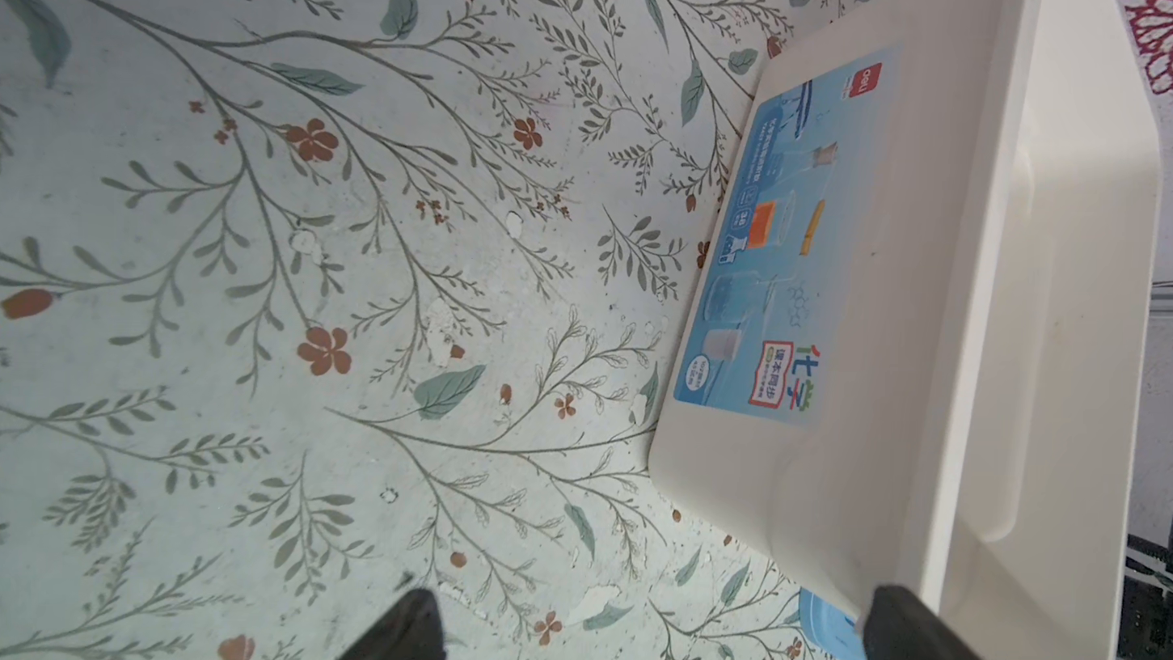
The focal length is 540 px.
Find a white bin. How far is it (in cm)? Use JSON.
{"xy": [1026, 250], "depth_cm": 37.4}
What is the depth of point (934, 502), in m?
0.162
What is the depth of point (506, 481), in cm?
25.9
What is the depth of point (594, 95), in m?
0.287
